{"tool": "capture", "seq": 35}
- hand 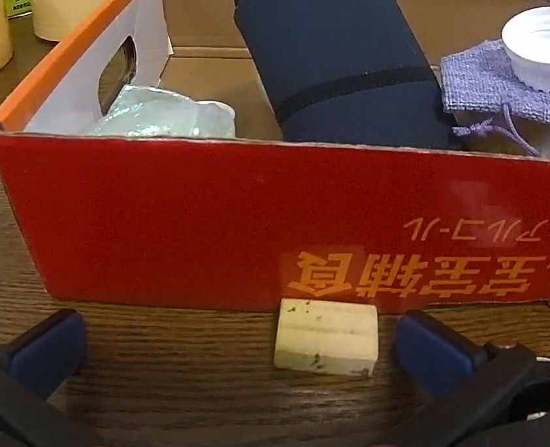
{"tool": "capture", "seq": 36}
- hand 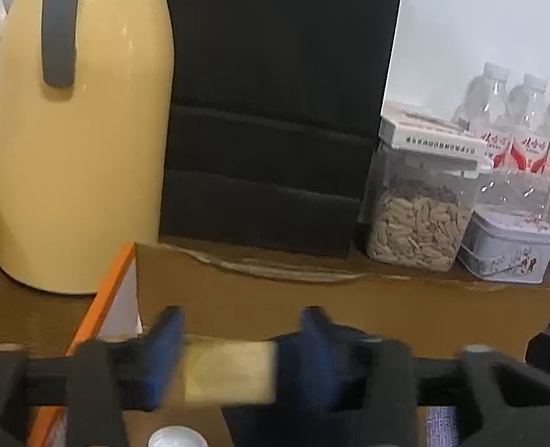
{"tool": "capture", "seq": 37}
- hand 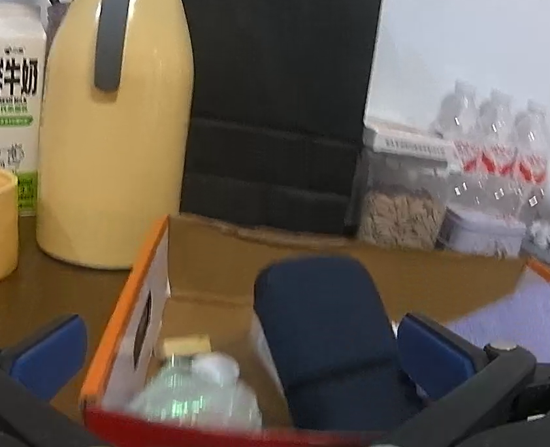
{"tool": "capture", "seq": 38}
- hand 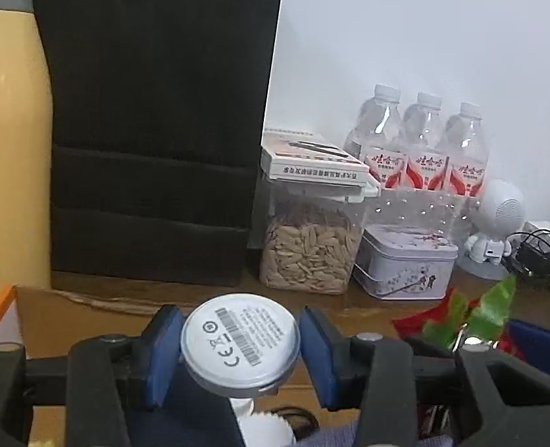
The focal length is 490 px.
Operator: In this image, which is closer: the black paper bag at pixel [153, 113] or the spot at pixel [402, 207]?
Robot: the black paper bag at pixel [153, 113]
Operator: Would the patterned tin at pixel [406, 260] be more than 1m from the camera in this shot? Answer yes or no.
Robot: no
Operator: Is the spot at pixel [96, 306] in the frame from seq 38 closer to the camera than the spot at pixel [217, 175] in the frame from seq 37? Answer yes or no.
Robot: yes
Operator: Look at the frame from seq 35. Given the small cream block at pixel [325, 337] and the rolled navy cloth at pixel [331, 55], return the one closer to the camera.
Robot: the small cream block
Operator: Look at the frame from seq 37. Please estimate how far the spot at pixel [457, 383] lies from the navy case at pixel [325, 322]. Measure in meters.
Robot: ~0.133m
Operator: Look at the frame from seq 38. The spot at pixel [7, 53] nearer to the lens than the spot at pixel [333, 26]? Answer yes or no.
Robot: yes
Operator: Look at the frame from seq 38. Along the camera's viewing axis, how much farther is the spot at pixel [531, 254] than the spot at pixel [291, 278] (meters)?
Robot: ~0.137m
